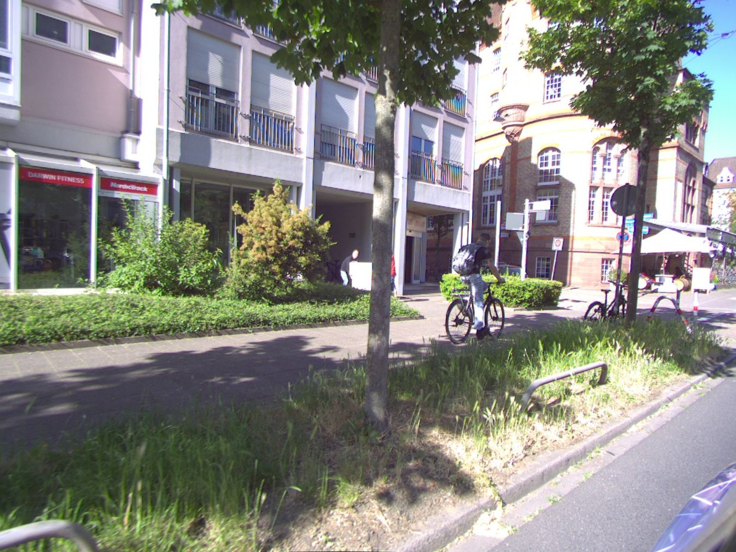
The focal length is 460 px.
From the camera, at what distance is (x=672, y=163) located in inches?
1466

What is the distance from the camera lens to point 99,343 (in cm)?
568

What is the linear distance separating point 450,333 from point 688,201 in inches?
1657

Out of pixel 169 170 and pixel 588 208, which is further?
pixel 588 208

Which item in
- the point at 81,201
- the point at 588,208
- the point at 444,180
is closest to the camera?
the point at 81,201

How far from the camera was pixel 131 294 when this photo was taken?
6.91 metres

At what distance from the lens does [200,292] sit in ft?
29.5

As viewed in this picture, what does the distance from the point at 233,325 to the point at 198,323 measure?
0.57 m

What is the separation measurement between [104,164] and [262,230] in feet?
18.7

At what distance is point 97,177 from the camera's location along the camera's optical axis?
909 cm

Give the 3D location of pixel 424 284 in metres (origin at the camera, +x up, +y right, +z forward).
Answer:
(-0.35, 2.33, 19.43)

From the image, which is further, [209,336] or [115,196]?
[115,196]

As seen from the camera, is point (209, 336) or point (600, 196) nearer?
point (209, 336)

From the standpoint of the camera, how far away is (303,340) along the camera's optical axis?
268 inches

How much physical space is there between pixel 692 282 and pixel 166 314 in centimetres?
2874

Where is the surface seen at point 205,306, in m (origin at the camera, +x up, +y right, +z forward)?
(-0.47, -2.61, 7.16)

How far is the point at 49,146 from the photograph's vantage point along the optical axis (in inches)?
389

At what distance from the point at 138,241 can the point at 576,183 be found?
28358 mm

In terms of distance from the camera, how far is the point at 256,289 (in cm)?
814

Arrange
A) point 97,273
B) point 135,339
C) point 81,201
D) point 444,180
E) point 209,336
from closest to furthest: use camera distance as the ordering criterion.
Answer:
1. point 135,339
2. point 209,336
3. point 97,273
4. point 81,201
5. point 444,180

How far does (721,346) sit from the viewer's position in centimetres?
832

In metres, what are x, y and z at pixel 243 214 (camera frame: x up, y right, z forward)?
(1.02, -2.15, 7.72)

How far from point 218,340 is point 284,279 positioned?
9.35 feet
